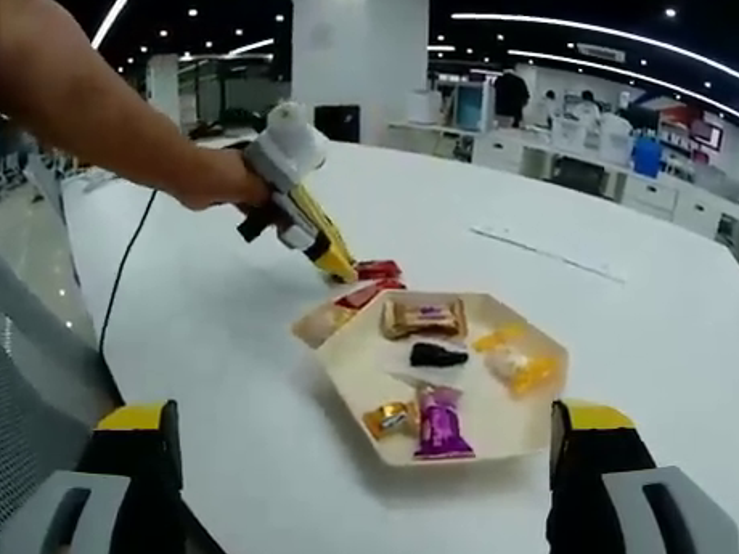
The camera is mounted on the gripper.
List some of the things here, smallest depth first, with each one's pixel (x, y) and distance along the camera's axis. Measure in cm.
1. purple candy: [440, 437], 20.3 cm
2. gold wrapped candy: [394, 418], 22.4 cm
3. yellow wrapped candy: [521, 373], 26.0 cm
4. black wrapped candy: [424, 354], 28.5 cm
5. beige hexagonal tray: [357, 358], 29.4 cm
6. gold wrapped candy: [445, 317], 32.6 cm
7. red snack packet: [355, 301], 36.5 cm
8. red snack packet: [370, 270], 43.3 cm
9. blue bin: [646, 156], 166.2 cm
10. white pillar: [163, 93], 460.0 cm

